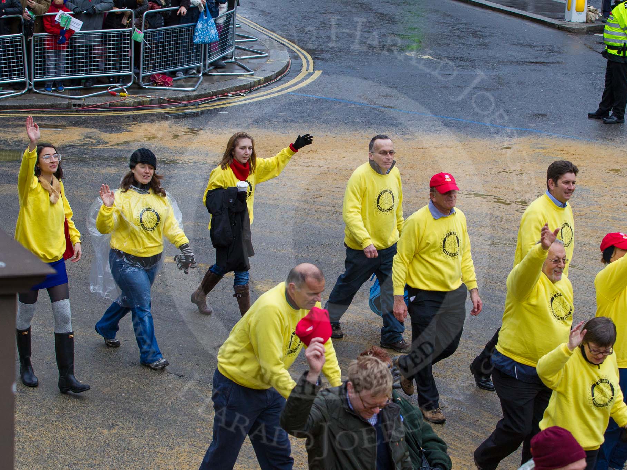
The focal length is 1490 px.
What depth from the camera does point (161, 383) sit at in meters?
12.1

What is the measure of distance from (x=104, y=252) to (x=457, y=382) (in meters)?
3.24

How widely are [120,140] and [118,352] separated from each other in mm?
11397

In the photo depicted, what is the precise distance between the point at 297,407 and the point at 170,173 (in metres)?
14.4

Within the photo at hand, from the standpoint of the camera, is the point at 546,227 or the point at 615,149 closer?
the point at 546,227

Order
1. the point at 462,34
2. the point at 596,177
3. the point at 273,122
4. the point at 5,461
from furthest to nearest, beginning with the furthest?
the point at 462,34
the point at 273,122
the point at 596,177
the point at 5,461

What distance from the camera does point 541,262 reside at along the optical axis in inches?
373

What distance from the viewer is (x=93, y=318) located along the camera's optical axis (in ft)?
46.1

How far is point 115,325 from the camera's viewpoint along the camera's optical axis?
508 inches

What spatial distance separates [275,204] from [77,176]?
114 inches

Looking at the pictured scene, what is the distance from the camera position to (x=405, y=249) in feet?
39.1

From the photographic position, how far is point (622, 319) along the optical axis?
33.6 ft

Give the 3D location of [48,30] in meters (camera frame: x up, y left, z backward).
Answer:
(3.70, 4.81, -27.04)

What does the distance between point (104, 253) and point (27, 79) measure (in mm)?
15586

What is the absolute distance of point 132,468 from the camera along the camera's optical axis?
32.8ft

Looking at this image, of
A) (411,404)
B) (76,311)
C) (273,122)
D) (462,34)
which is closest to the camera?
(411,404)

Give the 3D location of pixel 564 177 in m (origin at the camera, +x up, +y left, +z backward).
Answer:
(0.44, -1.91, -11.35)

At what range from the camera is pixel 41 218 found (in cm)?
1138

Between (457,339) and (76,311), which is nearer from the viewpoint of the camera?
(457,339)

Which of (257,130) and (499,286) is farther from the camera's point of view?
(257,130)

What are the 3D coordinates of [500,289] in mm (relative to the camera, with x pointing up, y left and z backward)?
(-589, -2015, -16031)

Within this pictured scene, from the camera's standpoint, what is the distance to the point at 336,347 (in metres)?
13.9

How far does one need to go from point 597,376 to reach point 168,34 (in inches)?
863
